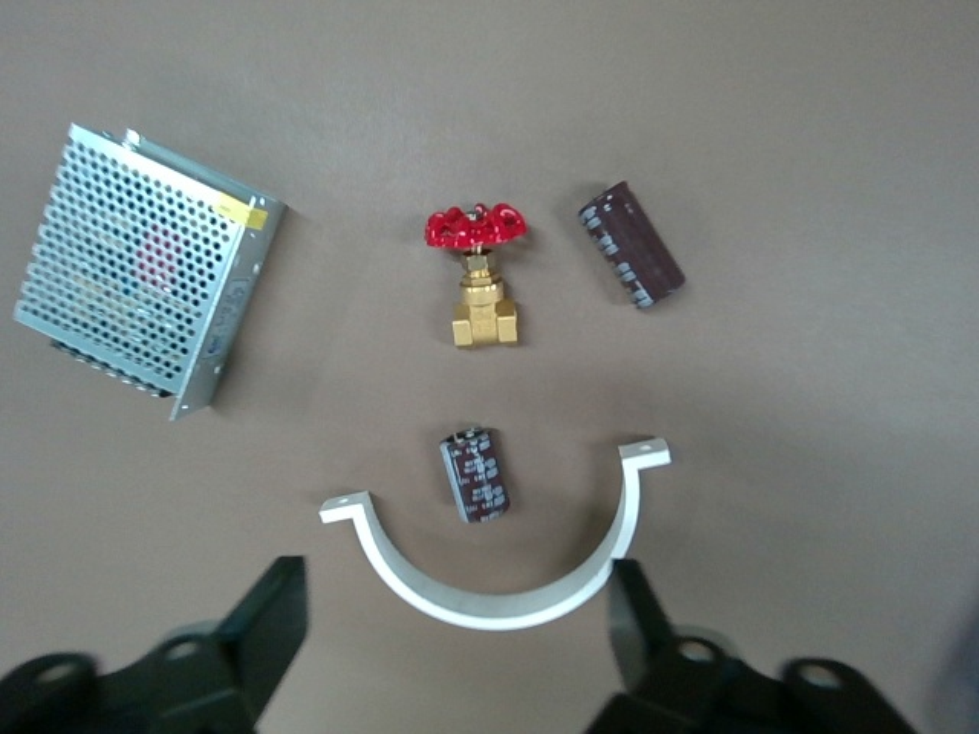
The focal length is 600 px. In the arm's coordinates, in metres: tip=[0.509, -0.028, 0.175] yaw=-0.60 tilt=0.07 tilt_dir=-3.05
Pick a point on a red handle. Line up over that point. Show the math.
Red handle: at (478, 230)
Where the gripper would land: (491, 446)
Offset right in the picture ≈ -0.003 m
Offset up in the picture ≈ 0.114 m
Picture right, in the arm's axes = (cos(yaw), sin(yaw)) = (cos(-0.60), sin(-0.60)) = (0.825, -0.565)
Picture up, in the arm's axes = (-sin(yaw), cos(yaw)) = (0.565, 0.825)
Move = offset right · picture right + offset up · picture up = -0.003 · (0.825, -0.565) + 0.114 · (0.565, 0.825) = (0.062, 0.096) m
Target = tip + move = (0.509, -0.028) + (0.062, 0.096) = (0.571, 0.068) m
Length of the move = √(0.062² + 0.096²) = 0.114 m
Lined up before the move (within 0.02 m)? 0.114 ≥ 0.02, so no
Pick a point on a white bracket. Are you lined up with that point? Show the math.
White bracket: at (490, 610)
Where the gripper would land: (491, 446)
Offset right in the picture ≈ -0.004 m
Offset up in the picture ≈ -0.102 m
Picture right, in the arm's axes = (cos(yaw), sin(yaw)) = (cos(-0.60), sin(-0.60)) = (0.825, -0.565)
Picture up, in the arm's axes = (-sin(yaw), cos(yaw)) = (0.565, 0.825)
Move = offset right · picture right + offset up · picture up = -0.004 · (0.825, -0.565) + (-0.102) · (0.565, 0.825) = (-0.061, -0.082) m
Target = tip + move = (0.509, -0.028) + (-0.061, -0.082) = (0.448, -0.110) m
Length of the move = √((-0.061)² + (-0.082)²) = 0.102 m
Lined up (within 0.02 m)? 0.102 ≥ 0.02, so no
